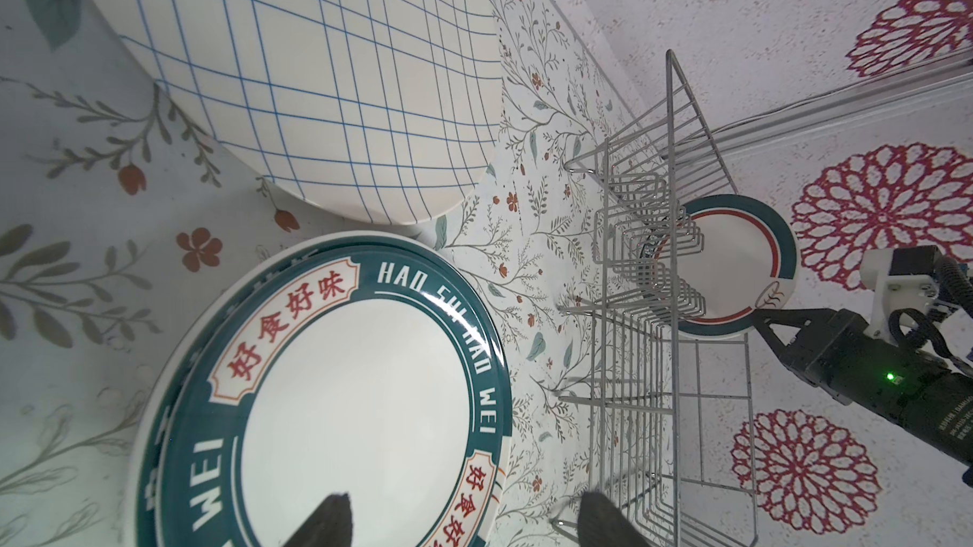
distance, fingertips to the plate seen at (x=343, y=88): 20.4 centimeters.
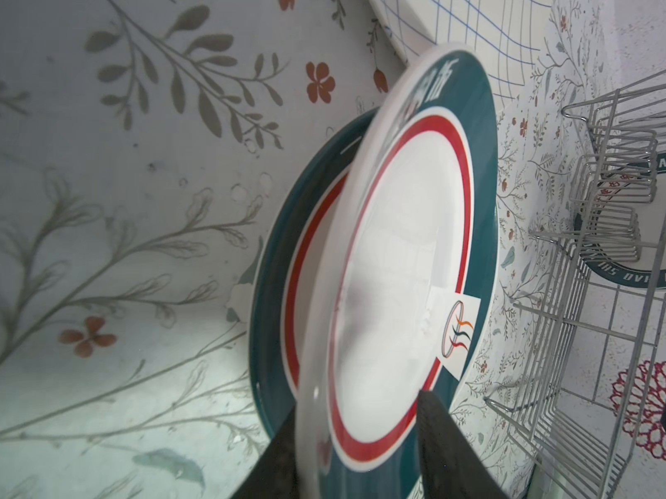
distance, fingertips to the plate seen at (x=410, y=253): 7.3 centimeters.
